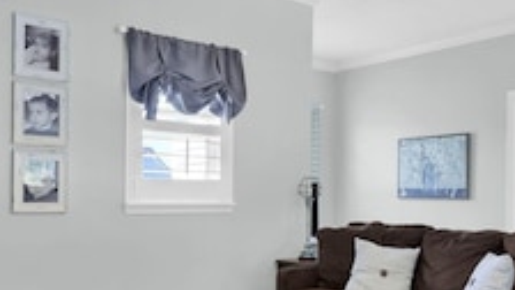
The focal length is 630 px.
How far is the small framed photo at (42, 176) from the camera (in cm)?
360.6
